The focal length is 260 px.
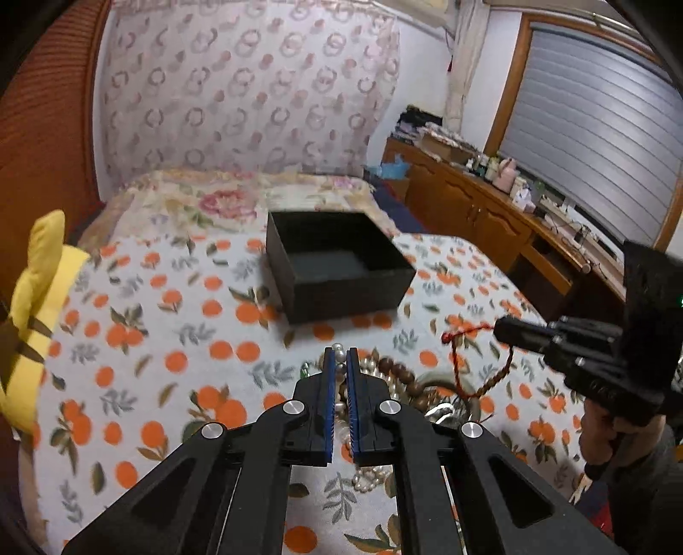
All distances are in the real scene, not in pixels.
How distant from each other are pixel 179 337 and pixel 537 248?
153.5 cm

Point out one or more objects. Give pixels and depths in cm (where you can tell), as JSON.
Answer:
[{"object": "red-cord beaded bracelet", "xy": [474, 363]}, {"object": "yellow plush toy", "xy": [38, 299]}, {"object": "open black box", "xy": [337, 267], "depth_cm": 32.8}, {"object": "wooden cabinet", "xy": [478, 209], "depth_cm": 138.9}, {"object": "pearl strand", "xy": [340, 352]}]

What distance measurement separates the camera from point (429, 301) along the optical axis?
0.324 meters

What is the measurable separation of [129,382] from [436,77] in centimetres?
273.0

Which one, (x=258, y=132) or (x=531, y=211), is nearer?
(x=531, y=211)

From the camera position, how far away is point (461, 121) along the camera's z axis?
169.5cm

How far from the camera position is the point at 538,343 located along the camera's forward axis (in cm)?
14.1

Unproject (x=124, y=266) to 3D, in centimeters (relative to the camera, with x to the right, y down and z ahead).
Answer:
(-26.6, -3.0, 24.0)

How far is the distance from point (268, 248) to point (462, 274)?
0.304 meters

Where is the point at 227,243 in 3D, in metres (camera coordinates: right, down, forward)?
(-0.148, -0.062, 0.317)

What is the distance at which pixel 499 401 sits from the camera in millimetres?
227

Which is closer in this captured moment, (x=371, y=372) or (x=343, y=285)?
(x=371, y=372)

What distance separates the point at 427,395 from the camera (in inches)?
8.20

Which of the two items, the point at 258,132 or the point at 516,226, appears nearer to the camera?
the point at 516,226

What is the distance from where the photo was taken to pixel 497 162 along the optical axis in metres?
1.510

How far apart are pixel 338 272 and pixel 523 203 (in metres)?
1.438

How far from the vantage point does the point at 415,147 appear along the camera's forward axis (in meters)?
1.805

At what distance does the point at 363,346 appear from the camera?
0.812 feet
